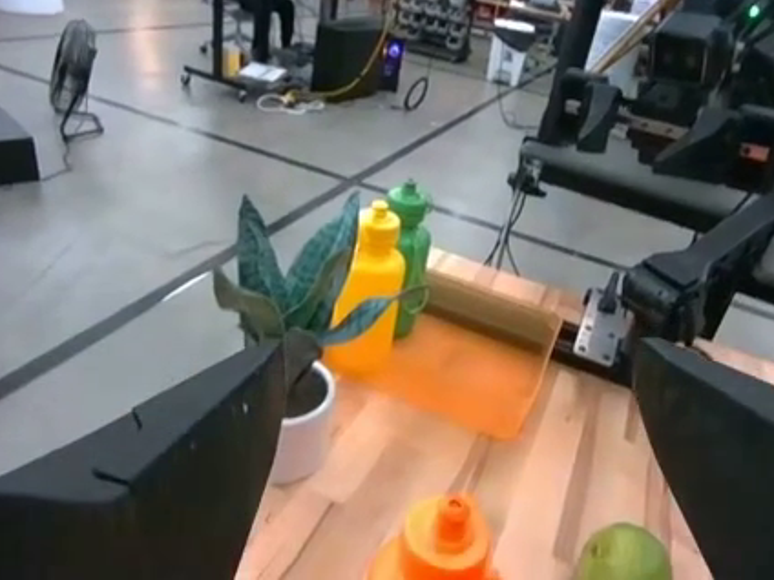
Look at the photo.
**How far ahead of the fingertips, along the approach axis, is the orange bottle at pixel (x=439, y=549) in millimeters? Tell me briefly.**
Close to 130 mm.

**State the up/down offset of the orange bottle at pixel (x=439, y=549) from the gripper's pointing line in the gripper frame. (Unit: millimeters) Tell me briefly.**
Just 182 mm down.

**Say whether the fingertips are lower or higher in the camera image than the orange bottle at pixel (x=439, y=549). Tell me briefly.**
The fingertips are higher in the camera image.

